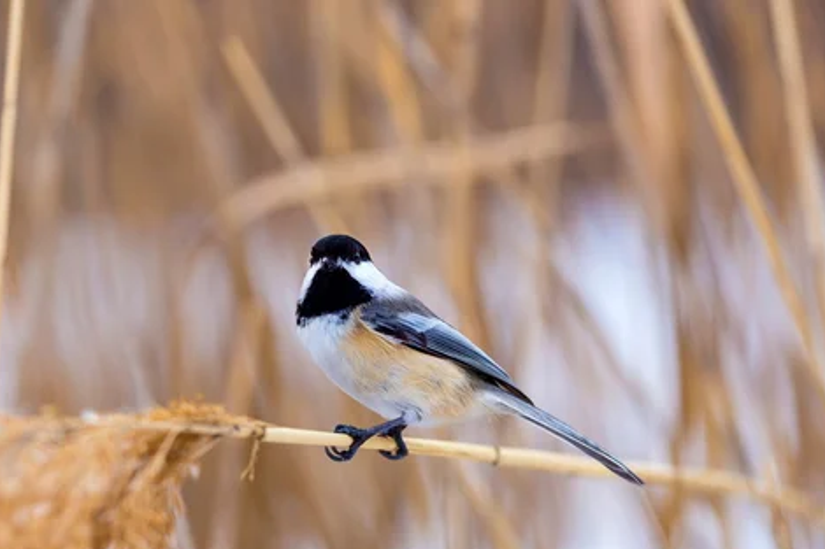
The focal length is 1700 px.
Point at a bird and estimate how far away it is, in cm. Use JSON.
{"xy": [404, 356], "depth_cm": 54.9}
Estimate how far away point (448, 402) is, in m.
0.548
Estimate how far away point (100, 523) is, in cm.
40.1
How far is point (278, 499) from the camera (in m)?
0.807
